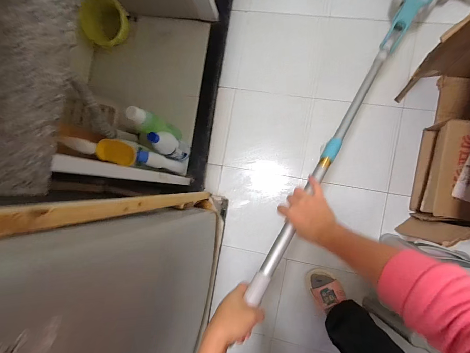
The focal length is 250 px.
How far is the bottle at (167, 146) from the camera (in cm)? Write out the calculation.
Edge pixels: (146, 135), (189, 155)
Actual size ≈ 15.6 cm
Size in pixels = √((189 - 146)² + (155 - 135)²) = 47 px
Depth = focal length · actual size / size in pixels = 250 · 15.6 / 47 = 83.0 cm
